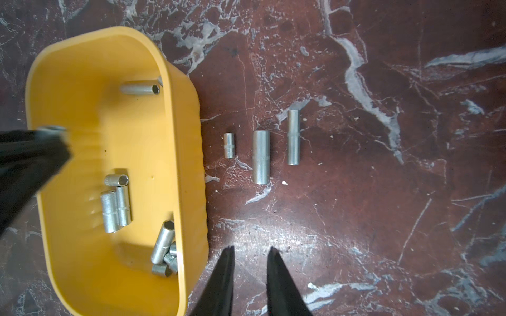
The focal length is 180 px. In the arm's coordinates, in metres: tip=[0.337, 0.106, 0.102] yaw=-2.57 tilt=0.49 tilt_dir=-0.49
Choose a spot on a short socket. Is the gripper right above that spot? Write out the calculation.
Short socket: at (108, 196)
Going straight down, the gripper lands at: (272, 205)
Gap right in the picture ≈ -0.201 m
Gap up in the picture ≈ -0.003 m
Picture right, in the arm's axes = (cos(yaw), sin(yaw)) = (cos(-2.57), sin(-2.57)) = (-0.841, -0.541)
Picture up, in the arm's axes = (-sin(yaw), cos(yaw)) = (0.541, -0.841)
Move = gap right × picture right + gap up × picture up = -0.201 × (-0.841, -0.541) + (-0.003) × (0.541, -0.841) = (0.167, 0.111) m
Goal = tip + move = (0.337, 0.106) + (0.167, 0.111) = (0.504, 0.217) m
Length of the move = √(0.167² + 0.111²) = 0.201 m
Lined up (within 0.02 m)? 0.201 ≥ 0.02, so no
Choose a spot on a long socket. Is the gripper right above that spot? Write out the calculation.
Long socket: at (261, 135)
Going straight down, the gripper lands at: (272, 205)
Gap right in the picture ≈ -0.009 m
Gap up in the picture ≈ 0.066 m
Picture right, in the arm's axes = (cos(yaw), sin(yaw)) = (cos(-2.57), sin(-2.57)) = (-0.841, -0.541)
Picture up, in the arm's axes = (-sin(yaw), cos(yaw)) = (0.541, -0.841)
Move = gap right × picture right + gap up × picture up = -0.009 × (-0.841, -0.541) + 0.066 × (0.541, -0.841) = (0.043, -0.051) m
Goal = tip + move = (0.337, 0.106) + (0.043, -0.051) = (0.380, 0.055) m
Length of the move = √(0.043² + (-0.051)²) = 0.067 m
Lined up (within 0.02 m)? 0.067 ≥ 0.02, so no
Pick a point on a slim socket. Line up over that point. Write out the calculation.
Slim socket: at (166, 236)
Going straight down, the gripper lands at: (272, 205)
Gap right in the picture ≈ -0.117 m
Gap up in the picture ≈ -0.039 m
Picture right, in the arm's axes = (cos(yaw), sin(yaw)) = (cos(-2.57), sin(-2.57)) = (-0.841, -0.541)
Picture up, in the arm's axes = (-sin(yaw), cos(yaw)) = (0.541, -0.841)
Move = gap right × picture right + gap up × picture up = -0.117 × (-0.841, -0.541) + (-0.039) × (0.541, -0.841) = (0.077, 0.096) m
Goal = tip + move = (0.337, 0.106) + (0.077, 0.096) = (0.414, 0.202) m
Length of the move = √(0.077² + 0.096²) = 0.123 m
Lined up already (within 0.02 m)? 0.123 ≥ 0.02, so no
